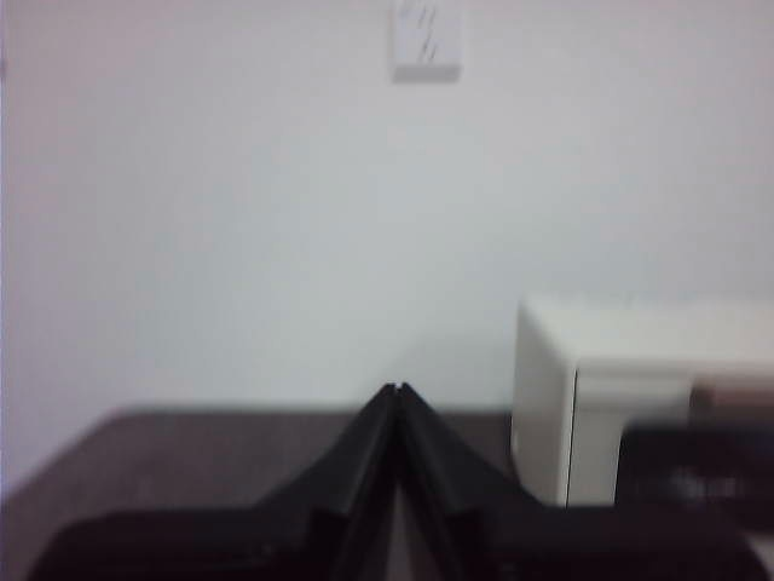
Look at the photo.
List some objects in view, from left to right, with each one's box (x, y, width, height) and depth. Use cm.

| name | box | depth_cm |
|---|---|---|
| white wall socket | [393, 0, 69, 81] | 67.8 |
| white cabinet | [512, 300, 262, 205] | 36.4 |

